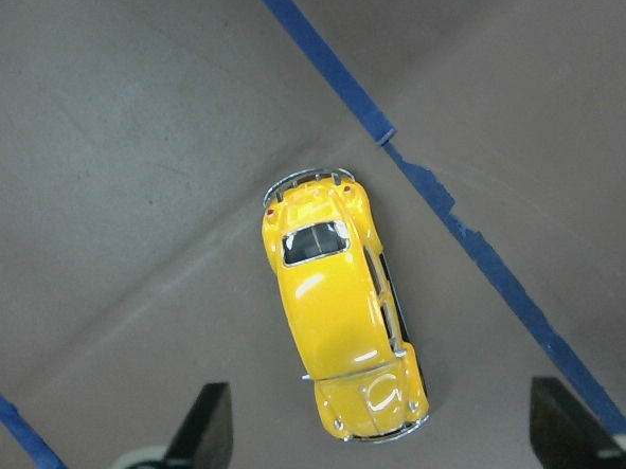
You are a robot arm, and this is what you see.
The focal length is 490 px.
- How much should the claw move across and up or down to aim at the yellow beetle car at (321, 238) in inches?
- left 0.8 inches and up 1.7 inches
